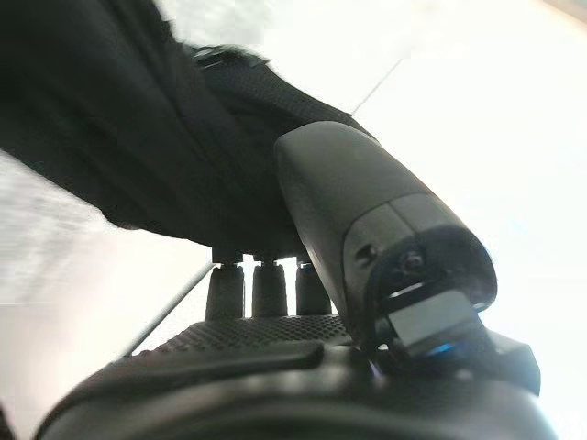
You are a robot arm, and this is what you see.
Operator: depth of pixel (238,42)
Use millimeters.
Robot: 1136 mm
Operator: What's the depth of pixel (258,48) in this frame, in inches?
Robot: 48.4 in
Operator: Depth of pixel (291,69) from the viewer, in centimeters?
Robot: 148.1 cm
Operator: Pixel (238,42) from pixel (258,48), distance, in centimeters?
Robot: 11.8 cm
